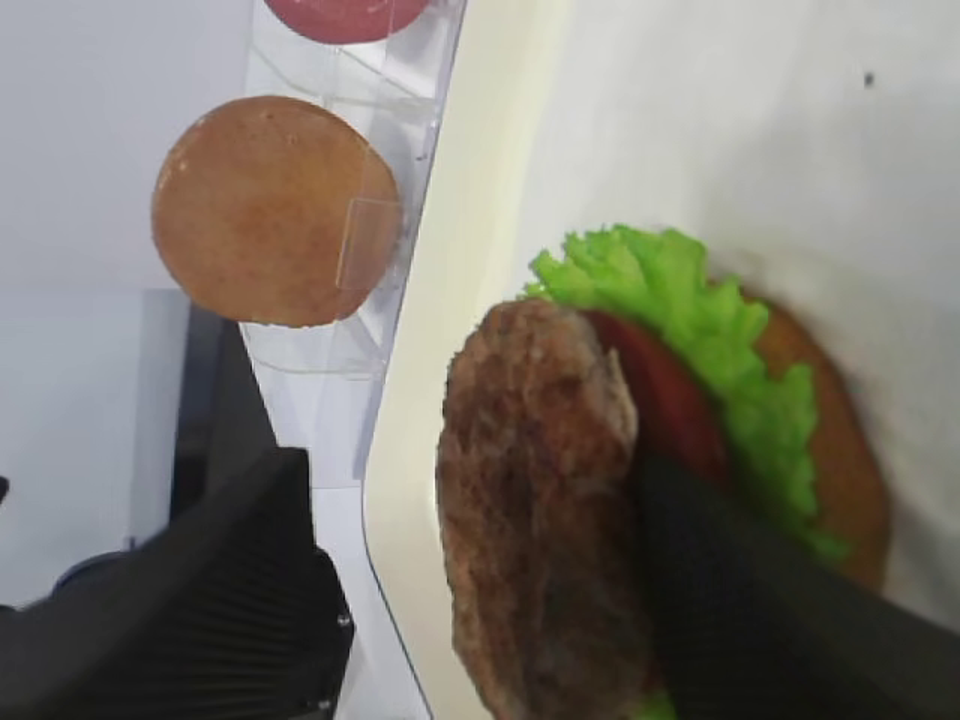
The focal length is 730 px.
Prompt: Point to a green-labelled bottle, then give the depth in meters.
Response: I can't tell, because I don't see any green-labelled bottle.

